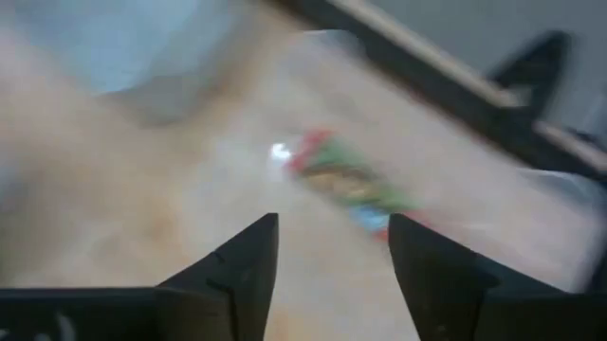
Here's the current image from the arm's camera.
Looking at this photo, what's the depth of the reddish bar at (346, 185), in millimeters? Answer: 253 millimeters from the camera.
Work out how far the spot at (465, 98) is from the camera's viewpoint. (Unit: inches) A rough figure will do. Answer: Roughly 10 inches from the viewpoint.
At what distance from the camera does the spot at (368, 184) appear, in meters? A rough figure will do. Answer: The depth is 0.25 meters.
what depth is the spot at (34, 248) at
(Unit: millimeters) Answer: Maybe 233 millimeters.
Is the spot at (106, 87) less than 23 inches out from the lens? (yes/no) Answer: yes
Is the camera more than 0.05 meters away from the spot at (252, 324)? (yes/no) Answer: yes
